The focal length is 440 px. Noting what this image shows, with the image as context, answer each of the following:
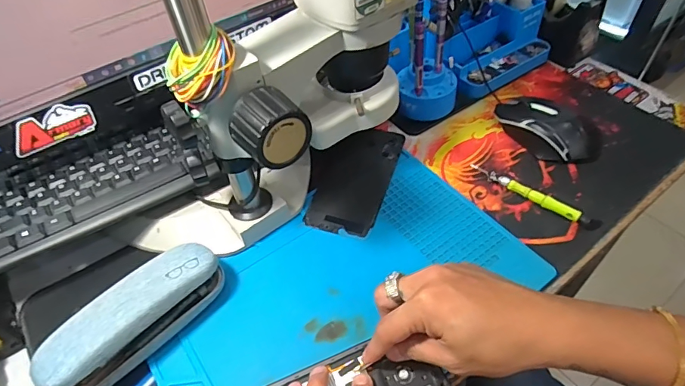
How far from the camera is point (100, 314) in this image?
0.34 meters

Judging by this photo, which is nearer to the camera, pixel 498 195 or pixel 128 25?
pixel 128 25

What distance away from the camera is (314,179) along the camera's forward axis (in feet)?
1.62

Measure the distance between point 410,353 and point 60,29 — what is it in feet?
1.25

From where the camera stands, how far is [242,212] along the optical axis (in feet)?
1.44

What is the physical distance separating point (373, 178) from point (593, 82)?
13.42 inches

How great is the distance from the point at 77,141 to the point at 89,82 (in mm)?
92

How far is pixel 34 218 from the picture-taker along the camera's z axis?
399mm

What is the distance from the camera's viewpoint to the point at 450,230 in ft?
1.45

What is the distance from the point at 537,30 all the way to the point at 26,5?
585 mm

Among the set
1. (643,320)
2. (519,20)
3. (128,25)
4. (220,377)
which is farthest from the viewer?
(519,20)

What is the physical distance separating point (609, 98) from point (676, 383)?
0.41 m

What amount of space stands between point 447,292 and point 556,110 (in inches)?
12.03

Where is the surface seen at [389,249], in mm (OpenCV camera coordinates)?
(47, 56, 430)

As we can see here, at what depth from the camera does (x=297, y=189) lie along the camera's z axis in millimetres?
473

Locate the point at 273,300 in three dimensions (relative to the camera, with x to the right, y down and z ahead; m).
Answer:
(-0.064, 0.099, 0.399)

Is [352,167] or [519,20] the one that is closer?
[352,167]

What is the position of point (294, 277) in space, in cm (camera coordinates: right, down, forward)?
(-4.6, 8.1, 41.2)

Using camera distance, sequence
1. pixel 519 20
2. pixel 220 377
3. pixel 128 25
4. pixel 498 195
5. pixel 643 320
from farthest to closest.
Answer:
pixel 519 20 > pixel 498 195 > pixel 128 25 > pixel 220 377 > pixel 643 320

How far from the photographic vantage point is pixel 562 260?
41.4cm

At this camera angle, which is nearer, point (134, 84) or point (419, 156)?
point (134, 84)

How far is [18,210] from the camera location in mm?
406

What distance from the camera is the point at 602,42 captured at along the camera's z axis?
160.4 centimetres
